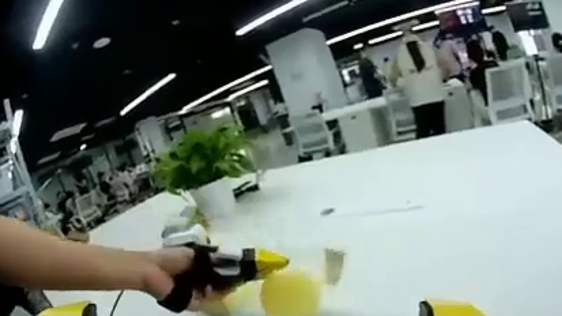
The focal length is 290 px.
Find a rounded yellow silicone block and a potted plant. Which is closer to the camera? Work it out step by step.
Rounded yellow silicone block: pixel (289, 293), depth ≈ 35.6 cm
Potted plant: pixel (202, 165), depth ≈ 90.9 cm
Comparison: 35.6 < 90.9
Answer: rounded yellow silicone block
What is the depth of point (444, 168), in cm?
66.6
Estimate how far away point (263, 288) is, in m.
0.373
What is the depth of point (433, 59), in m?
2.156
